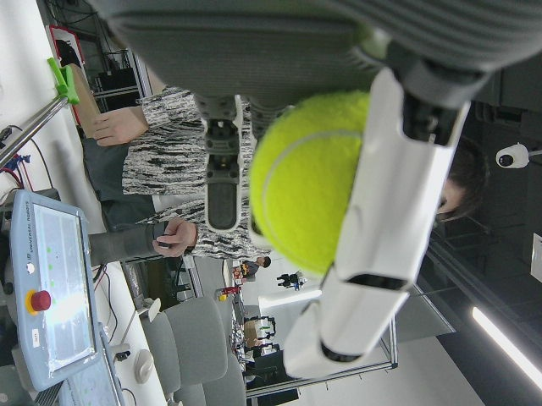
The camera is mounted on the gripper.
- Find the distance between the surface at (291, 125) and the camera.
(A) 5.2 centimeters
(B) 10.2 centimeters
- B
- Camera-wise, the surface at (67, 235) or the surface at (395, 153), which is closer?
(A) the surface at (67, 235)
(B) the surface at (395, 153)
- B
- Estimate depth: the surface at (17, 19).
(A) 63.1 centimeters
(B) 89.5 centimeters
(C) 180.3 centimeters
(D) 127.0 centimeters
- B
- Quick one: the surface at (169, 370) or the surface at (121, 323), which is farther out from the camera?
(A) the surface at (169, 370)
(B) the surface at (121, 323)
- A
